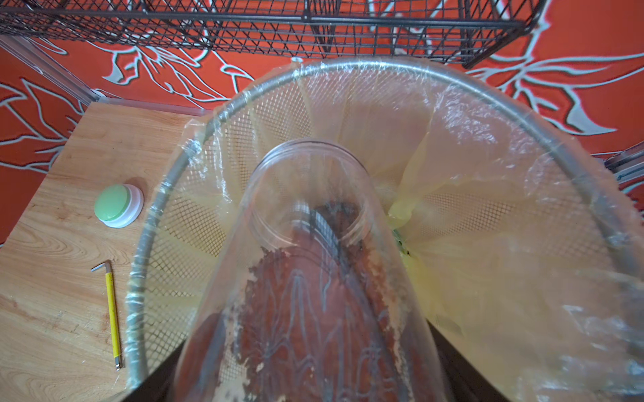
How far away does the point at (543, 205) sit from the point where this was shot?
That's 12.8 centimeters.
How far away from the viewer does the point at (190, 177) sit?
15.9 centimeters.
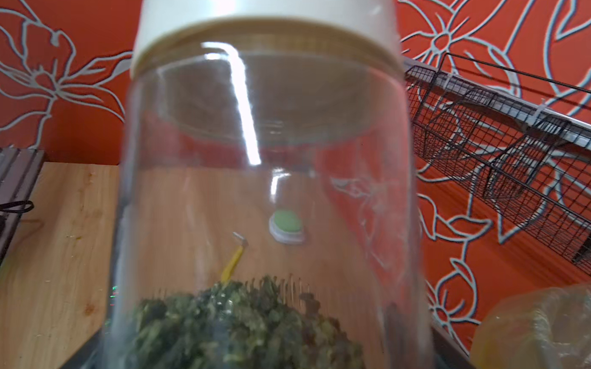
How far away does the point at (566, 82) sit from the point where this was shot?
That's 46.9 centimeters.
How far away from the viewer does the point at (565, 330) sit?
27.3 centimeters.
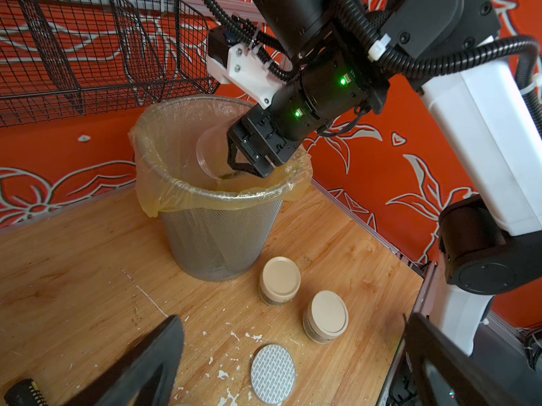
How far away does the point at (172, 328) sit from the point where this was shot?
That's 9.5 centimeters.
How far away from the viewer does the point at (333, 384) sit?
43.5 centimeters.
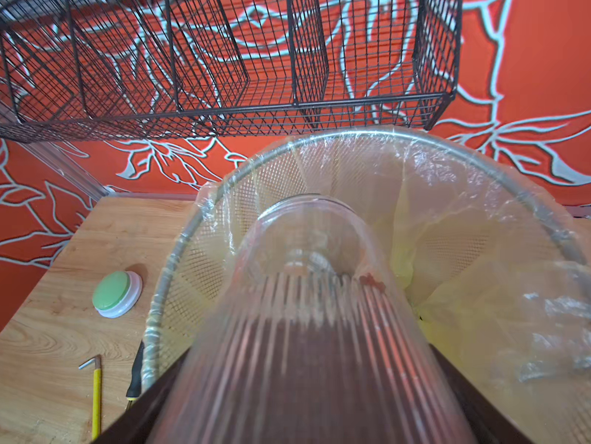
How far away does the point at (570, 152) sit from the point where this was shot?
That's 34.8 centimeters.
How far away from the viewer does the point at (135, 336) sit?
48.5 centimeters.
